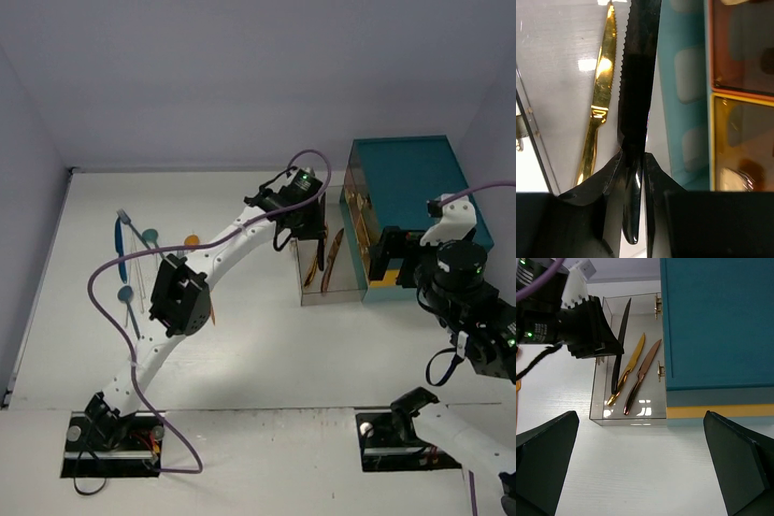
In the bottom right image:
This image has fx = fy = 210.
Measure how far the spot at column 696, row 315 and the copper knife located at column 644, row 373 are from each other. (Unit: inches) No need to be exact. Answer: Roughly 10 in.
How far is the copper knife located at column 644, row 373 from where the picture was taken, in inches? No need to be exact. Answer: Roughly 20 in from the viewpoint.
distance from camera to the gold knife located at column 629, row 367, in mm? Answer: Depth: 530 mm.
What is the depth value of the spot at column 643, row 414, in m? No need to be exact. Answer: Roughly 0.49 m.
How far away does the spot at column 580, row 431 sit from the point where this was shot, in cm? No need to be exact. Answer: Looks like 48 cm.
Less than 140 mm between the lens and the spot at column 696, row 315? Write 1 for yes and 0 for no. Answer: 0
